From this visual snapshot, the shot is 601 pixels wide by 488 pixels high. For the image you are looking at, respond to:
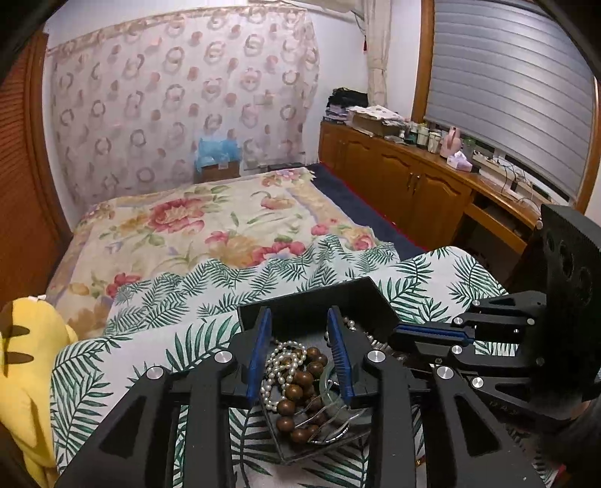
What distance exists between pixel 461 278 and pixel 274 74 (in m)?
1.978

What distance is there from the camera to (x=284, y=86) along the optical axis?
5.135 feet

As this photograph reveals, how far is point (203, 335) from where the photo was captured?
0.212 meters

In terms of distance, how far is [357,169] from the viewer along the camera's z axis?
173.6cm

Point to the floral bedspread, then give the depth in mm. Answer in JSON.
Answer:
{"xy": [210, 221], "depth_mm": 890}

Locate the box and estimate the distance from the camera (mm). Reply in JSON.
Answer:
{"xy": [311, 300], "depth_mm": 204}

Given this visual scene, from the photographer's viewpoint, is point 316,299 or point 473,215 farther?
point 473,215

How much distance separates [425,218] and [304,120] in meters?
1.357

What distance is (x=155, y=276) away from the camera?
0.605 m

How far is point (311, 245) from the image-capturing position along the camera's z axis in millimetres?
726

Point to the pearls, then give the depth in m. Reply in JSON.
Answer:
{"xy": [282, 360], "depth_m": 0.188}

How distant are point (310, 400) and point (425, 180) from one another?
1.419 metres

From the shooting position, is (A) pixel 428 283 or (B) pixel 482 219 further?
(B) pixel 482 219

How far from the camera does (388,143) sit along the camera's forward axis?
1.374 m

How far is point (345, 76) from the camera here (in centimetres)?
168.3

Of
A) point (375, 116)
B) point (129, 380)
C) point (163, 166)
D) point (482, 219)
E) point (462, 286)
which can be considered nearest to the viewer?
point (129, 380)

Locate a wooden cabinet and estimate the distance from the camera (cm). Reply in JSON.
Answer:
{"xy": [409, 179], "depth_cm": 132.2}

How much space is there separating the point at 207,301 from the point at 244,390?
523mm

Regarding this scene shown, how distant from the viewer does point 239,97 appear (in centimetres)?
150.8

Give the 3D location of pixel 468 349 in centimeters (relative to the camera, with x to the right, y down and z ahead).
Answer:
(10.4, 5.8, 10.6)

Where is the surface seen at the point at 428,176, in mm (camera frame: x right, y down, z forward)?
(780, -480, 1185)

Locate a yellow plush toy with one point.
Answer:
[26, 360]
